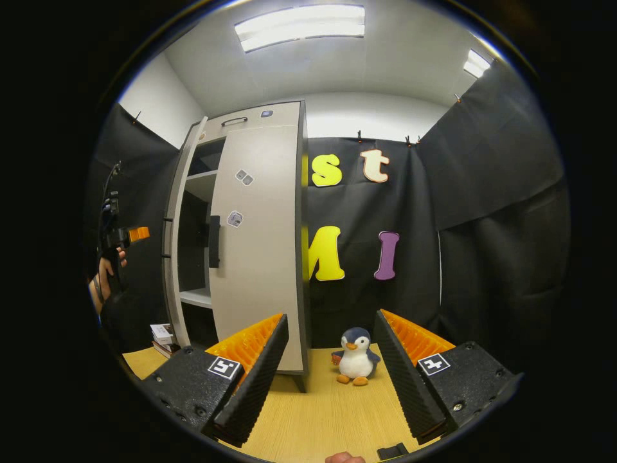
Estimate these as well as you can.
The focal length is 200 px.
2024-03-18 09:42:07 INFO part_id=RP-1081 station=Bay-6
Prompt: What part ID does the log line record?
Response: The part ID recorded is RP-1081.

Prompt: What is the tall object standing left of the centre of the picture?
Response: It is a tall, pale cabinet with a door and dark handles.

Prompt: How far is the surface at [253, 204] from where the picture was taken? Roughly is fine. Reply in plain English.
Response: About 517 mm from the camera.

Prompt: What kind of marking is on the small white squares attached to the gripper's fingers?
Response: Black-and-white square tag markers

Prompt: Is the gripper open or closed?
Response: The gripper is open.

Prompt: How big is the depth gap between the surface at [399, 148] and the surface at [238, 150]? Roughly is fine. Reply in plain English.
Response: My estimate is 557 mm.

